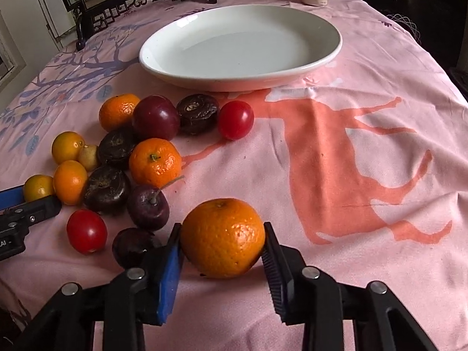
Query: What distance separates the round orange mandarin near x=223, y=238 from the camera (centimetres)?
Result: Approximately 9.7cm
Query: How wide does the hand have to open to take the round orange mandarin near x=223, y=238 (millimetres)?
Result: Approximately 39mm
